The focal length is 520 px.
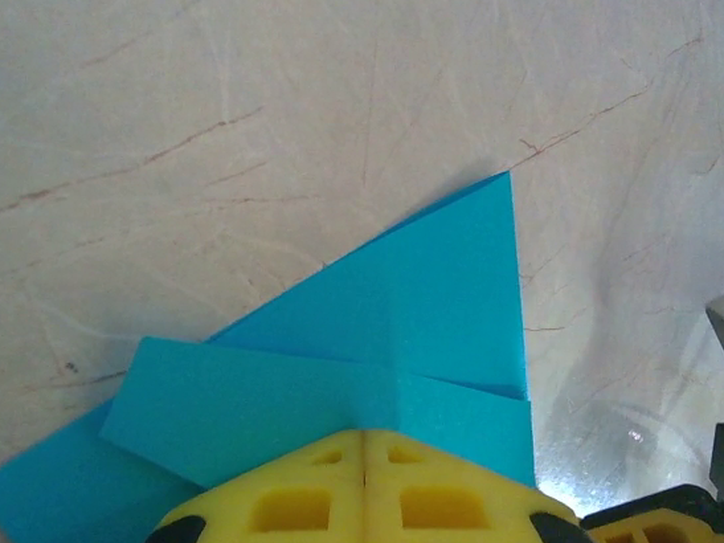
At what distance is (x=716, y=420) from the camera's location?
28.8 centimetres

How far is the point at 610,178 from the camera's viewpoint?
141 millimetres

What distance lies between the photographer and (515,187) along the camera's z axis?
11.2 centimetres

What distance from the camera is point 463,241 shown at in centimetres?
10.0

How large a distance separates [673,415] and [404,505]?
208mm

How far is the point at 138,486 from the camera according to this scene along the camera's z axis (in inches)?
2.68

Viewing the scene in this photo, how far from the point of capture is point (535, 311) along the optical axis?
12.9 centimetres

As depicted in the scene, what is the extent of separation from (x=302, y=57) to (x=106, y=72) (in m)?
0.03

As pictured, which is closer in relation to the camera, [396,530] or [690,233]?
[396,530]

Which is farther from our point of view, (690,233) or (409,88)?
(690,233)

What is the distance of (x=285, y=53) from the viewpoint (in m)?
0.07

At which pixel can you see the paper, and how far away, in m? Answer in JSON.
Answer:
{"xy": [407, 302], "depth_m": 0.093}

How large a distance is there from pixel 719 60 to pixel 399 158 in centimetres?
16.1

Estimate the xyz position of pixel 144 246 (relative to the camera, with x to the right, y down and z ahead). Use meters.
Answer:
(-0.026, -0.003, 0.063)

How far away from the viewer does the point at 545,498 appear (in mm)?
68

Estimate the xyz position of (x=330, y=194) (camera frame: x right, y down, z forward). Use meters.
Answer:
(-0.005, -0.012, 0.080)

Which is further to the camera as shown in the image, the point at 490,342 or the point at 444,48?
the point at 490,342

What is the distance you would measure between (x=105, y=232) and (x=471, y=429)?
0.08 m
